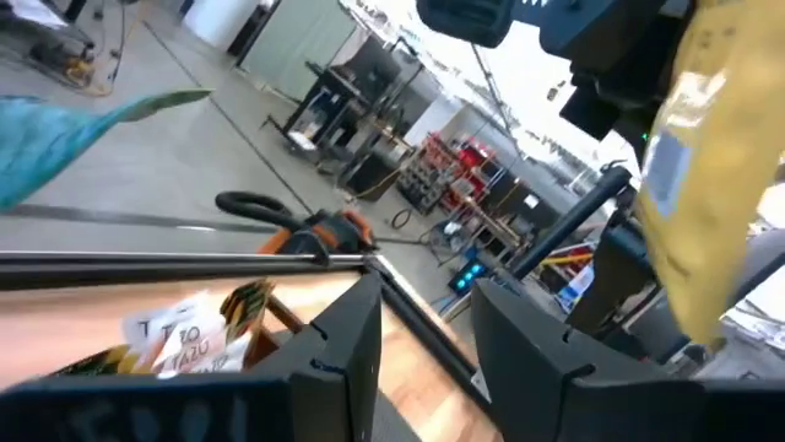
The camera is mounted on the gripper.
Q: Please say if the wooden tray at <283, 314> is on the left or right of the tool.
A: left
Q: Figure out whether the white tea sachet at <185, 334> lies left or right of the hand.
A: left
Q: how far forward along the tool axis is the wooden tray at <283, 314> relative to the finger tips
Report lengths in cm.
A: 23.1 centimetres
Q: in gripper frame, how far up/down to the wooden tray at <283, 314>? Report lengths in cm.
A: down 15.5 centimetres
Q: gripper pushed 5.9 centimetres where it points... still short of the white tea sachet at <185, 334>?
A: yes
